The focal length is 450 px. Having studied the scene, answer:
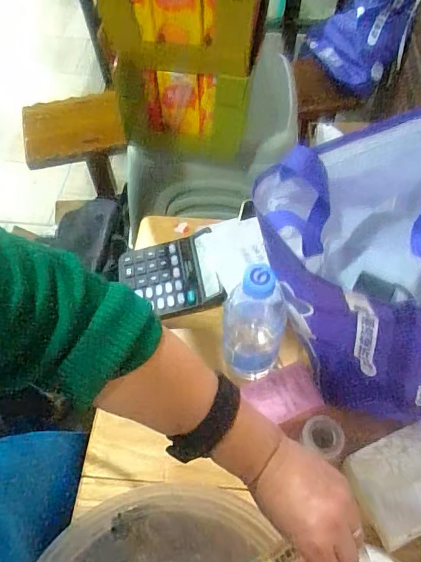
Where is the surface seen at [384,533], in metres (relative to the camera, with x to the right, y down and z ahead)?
(0.174, 0.250, 0.445)

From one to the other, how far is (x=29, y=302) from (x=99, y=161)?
38.53 inches

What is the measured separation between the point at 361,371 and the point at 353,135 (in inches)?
9.90

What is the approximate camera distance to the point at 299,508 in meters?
0.35

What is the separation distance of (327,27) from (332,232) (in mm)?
1017

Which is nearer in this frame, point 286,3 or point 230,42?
point 230,42

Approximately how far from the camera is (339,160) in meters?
0.43

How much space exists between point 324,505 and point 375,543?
6.36 inches

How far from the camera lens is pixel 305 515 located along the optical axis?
34.6cm

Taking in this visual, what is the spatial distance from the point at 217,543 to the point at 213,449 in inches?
4.99

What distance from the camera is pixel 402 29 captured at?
3.881ft

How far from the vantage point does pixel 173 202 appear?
78.6 cm

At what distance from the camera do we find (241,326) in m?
0.57

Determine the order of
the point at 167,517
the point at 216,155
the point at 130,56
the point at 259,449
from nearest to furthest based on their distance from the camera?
1. the point at 259,449
2. the point at 167,517
3. the point at 130,56
4. the point at 216,155

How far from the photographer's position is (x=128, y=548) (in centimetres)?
41.3

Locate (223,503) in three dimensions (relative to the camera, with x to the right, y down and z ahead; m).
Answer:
(0.013, 0.213, 0.434)

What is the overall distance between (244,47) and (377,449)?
0.48 metres

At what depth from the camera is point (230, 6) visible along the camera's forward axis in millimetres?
486

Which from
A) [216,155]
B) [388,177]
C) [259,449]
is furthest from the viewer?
[216,155]

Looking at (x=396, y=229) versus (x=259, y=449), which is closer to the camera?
(x=259, y=449)

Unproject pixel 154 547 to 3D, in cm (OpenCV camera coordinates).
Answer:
(-5.0, 24.1, 41.4)

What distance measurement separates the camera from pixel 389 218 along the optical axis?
0.59 metres

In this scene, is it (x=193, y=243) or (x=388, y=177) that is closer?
(x=388, y=177)
